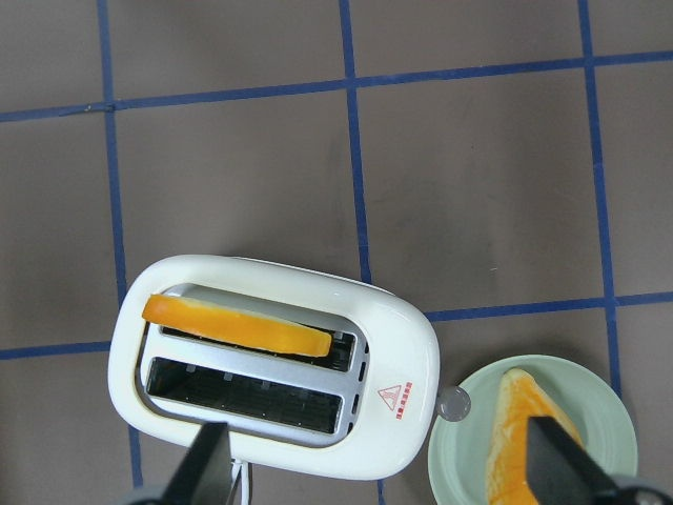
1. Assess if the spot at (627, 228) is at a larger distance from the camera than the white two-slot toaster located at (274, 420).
yes
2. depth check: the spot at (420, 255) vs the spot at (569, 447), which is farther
the spot at (420, 255)
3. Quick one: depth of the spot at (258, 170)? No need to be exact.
0.49 m
